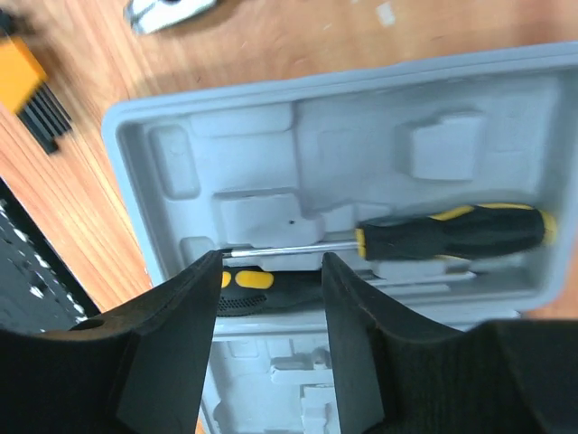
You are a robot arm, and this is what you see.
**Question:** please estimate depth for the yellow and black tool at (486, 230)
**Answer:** 6.0 inches

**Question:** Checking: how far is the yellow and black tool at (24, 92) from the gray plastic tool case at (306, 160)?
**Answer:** 5.1 inches

